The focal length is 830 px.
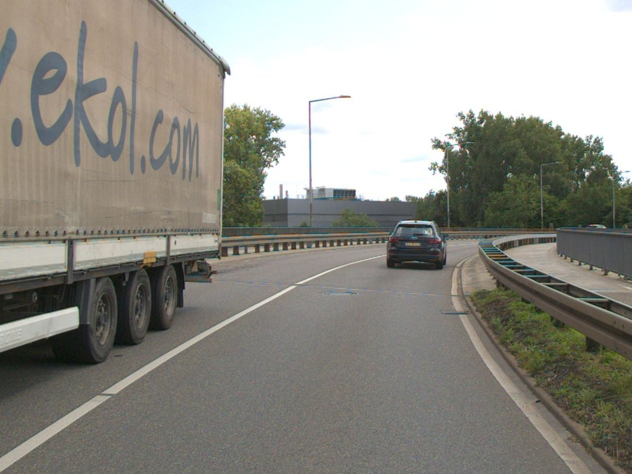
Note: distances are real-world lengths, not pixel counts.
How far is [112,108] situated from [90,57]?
0.67 m

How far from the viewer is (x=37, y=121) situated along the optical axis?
22.2 feet

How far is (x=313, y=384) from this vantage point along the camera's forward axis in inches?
314

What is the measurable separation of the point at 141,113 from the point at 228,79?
5.17 meters

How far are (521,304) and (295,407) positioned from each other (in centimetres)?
638

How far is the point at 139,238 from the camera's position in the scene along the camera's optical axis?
946 centimetres

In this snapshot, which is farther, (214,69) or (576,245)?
(576,245)

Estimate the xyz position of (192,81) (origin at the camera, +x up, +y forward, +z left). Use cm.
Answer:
(212, 1188, 176)

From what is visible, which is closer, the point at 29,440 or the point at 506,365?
the point at 29,440

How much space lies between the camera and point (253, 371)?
346 inches

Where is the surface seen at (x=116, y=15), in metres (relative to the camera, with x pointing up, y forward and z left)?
(2.20, 8.70, 2.07)

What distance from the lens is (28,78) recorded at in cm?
660

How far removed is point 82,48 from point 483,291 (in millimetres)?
10198

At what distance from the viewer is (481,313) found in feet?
43.7

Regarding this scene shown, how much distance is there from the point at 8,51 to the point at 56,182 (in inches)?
48.0

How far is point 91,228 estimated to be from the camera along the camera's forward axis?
7839 mm

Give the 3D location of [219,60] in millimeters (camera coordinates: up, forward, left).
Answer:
(2768, 13664, 1576)

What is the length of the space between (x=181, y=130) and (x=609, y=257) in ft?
40.8

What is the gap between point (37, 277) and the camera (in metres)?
6.67

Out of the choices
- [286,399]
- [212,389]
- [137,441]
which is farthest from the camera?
[212,389]

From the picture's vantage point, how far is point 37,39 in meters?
6.68

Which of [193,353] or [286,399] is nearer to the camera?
[286,399]

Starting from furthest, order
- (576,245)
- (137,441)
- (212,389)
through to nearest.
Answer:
(576,245)
(212,389)
(137,441)
